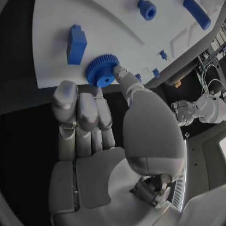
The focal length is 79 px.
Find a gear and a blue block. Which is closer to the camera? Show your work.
Gear: at (101, 70), depth ≈ 12.0 cm
Blue block: at (75, 45), depth ≈ 4.9 cm
Comparison: 4.9 < 12.0
Answer: blue block
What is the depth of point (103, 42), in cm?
8.6
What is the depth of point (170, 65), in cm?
31.3
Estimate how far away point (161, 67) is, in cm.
25.6
